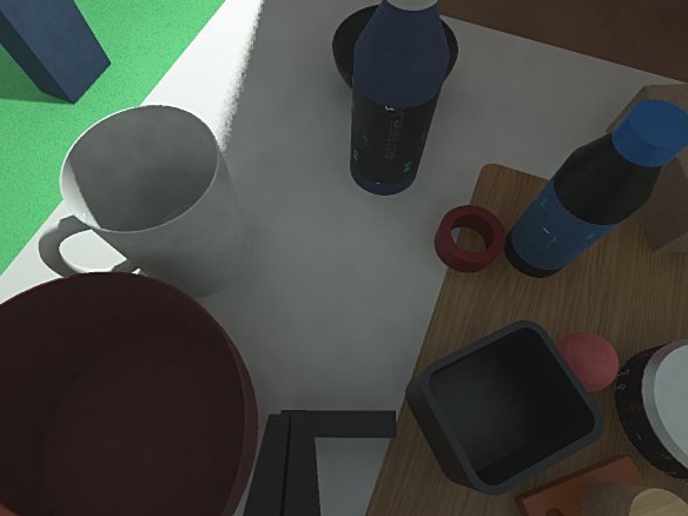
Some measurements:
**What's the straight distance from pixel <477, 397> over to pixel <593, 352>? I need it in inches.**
2.9

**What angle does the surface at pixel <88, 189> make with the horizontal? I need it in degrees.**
89

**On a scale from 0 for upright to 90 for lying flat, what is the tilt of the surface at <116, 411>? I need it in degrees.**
90

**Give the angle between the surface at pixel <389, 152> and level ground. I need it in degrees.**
90

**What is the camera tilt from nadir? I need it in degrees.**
25

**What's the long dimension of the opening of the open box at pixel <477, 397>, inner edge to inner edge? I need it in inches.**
2.8

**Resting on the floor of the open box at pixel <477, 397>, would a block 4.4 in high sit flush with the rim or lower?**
No

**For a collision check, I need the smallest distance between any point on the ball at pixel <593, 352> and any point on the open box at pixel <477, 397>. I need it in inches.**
0.5

